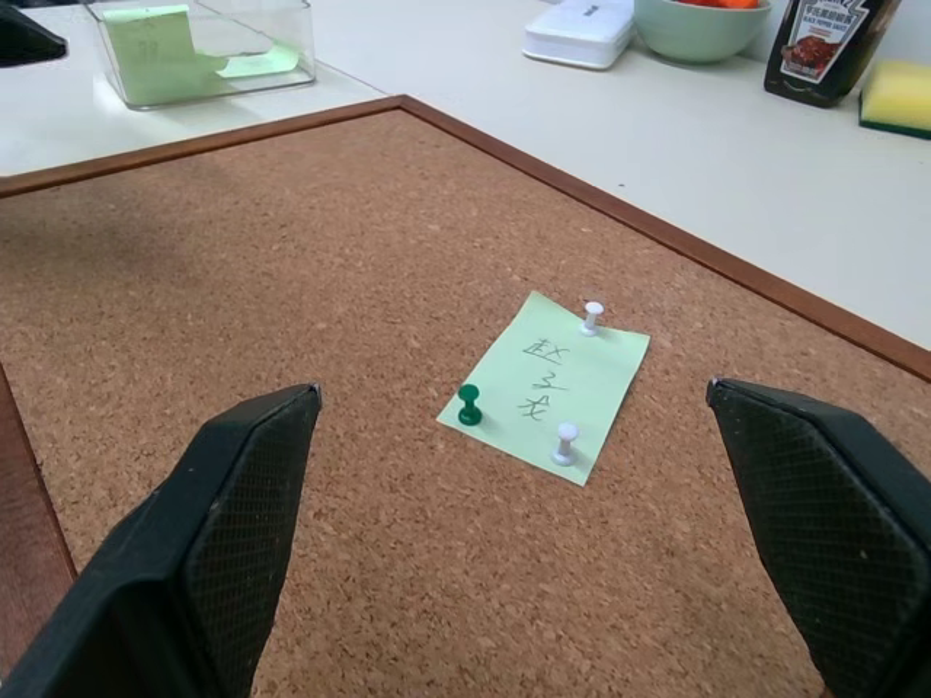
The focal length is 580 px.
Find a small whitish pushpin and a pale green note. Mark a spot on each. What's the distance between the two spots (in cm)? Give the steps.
Small whitish pushpin: pixel (563, 457), depth ≈ 17.6 cm
Pale green note: pixel (544, 377), depth ≈ 20.0 cm
Offset in the image plane ≈ 2.4 cm
Depth offset = 20.0 − 17.6 = 2.4 cm
Distance = √(offset in the image plane² + depth offset²) = √(2.4² + 2.4²) = 3.4 cm
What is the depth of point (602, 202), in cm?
30.2
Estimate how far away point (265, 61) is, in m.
0.45
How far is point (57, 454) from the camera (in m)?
0.17
